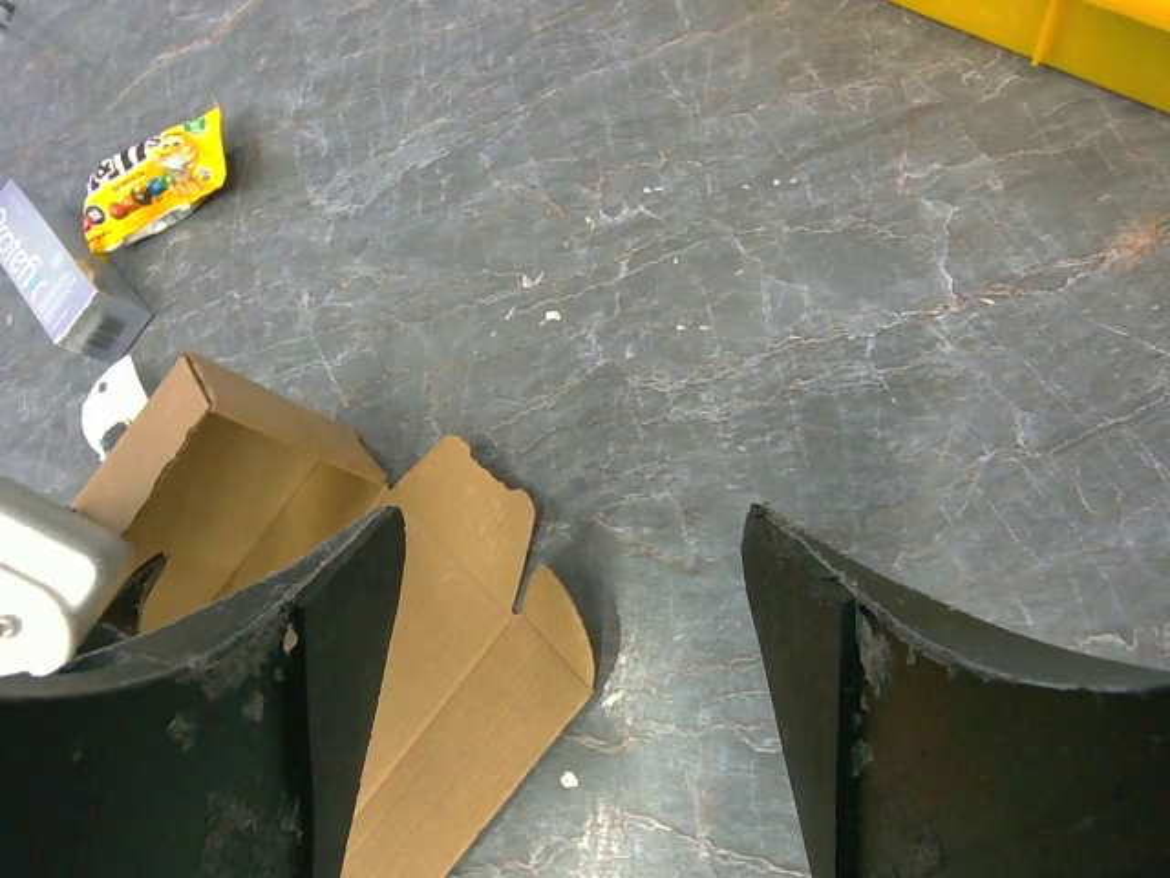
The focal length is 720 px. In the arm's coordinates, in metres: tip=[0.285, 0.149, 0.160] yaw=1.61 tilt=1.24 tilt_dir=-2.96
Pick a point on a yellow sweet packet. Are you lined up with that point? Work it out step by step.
Yellow sweet packet: pixel (152, 183)
Going straight down, the gripper lands at: (723, 596)
Gap right in the picture ~ -0.339 m
Gap up in the picture ~ 0.274 m
Picture right, in the arm's axes = (cos(yaw), sin(yaw)) = (cos(1.61), sin(1.61)) = (-0.039, 0.999)
Picture up, in the arm's axes = (-sin(yaw), cos(yaw)) = (-0.999, -0.039)
Move = gap right * picture right + gap up * picture up = -0.339 * (-0.039, 0.999) + 0.274 * (-0.999, -0.039) = (-0.261, -0.349) m
New position = tip + move = (0.285, 0.149) + (-0.261, -0.349) = (0.024, -0.200) m
Length of the move = sqrt((-0.261)**2 + (-0.349)**2) = 0.436 m
Lined up (within 0.02 m)? 0.436 >= 0.02, so no
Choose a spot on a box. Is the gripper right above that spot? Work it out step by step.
Box: pixel (229, 480)
Going straight down, the gripper lands at: (723, 596)
Gap right in the picture ~ -0.222 m
Gap up in the picture ~ 0.062 m
Picture right, in the arm's axes = (cos(yaw), sin(yaw)) = (cos(1.61), sin(1.61)) = (-0.039, 0.999)
Picture up, in the arm's axes = (-sin(yaw), cos(yaw)) = (-0.999, -0.039)
Move = gap right * picture right + gap up * picture up = -0.222 * (-0.039, 0.999) + 0.062 * (-0.999, -0.039) = (-0.053, -0.224) m
New position = tip + move = (0.285, 0.149) + (-0.053, -0.224) = (0.232, -0.075) m
Length of the move = sqrt((-0.053)**2 + (-0.224)**2) = 0.230 m
Lined up (within 0.02 m)? 0.230 >= 0.02, so no
